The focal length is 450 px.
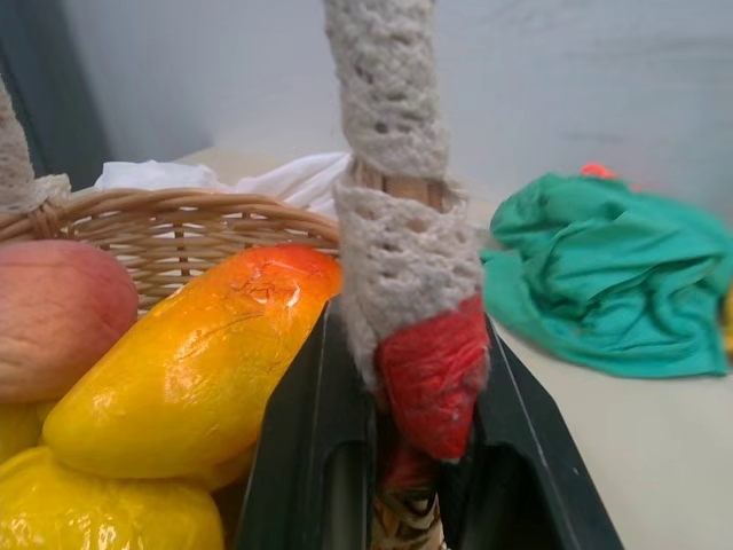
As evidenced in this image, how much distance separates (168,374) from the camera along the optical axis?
0.114 meters

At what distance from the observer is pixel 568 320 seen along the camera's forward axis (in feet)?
1.099

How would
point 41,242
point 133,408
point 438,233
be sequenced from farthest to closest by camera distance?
1. point 41,242
2. point 133,408
3. point 438,233

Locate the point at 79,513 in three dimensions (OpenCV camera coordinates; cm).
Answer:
(-7.2, 6.1, 11.4)

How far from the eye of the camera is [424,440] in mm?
61

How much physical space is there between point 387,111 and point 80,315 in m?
0.132

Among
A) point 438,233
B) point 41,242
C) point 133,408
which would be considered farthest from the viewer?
point 41,242

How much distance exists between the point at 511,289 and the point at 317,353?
0.341m

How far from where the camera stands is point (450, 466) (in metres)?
0.064

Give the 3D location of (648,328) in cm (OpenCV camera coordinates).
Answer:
(20.5, 3.9, 31.8)

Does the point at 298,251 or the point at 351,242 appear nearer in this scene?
the point at 351,242

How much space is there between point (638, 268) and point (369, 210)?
12.83 inches

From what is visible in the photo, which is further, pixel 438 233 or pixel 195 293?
pixel 195 293

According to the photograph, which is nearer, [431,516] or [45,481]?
[431,516]

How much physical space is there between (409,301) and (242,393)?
7.5 centimetres

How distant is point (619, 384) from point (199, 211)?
0.298m

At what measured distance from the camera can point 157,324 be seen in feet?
0.396

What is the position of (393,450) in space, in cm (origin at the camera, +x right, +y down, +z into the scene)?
(0.5, 2.6, 6.5)

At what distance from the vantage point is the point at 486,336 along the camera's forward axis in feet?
0.204

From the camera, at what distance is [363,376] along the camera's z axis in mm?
62

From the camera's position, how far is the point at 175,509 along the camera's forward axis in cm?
12.1

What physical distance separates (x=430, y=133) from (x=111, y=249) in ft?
0.637

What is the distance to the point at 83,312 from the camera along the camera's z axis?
5.77 inches
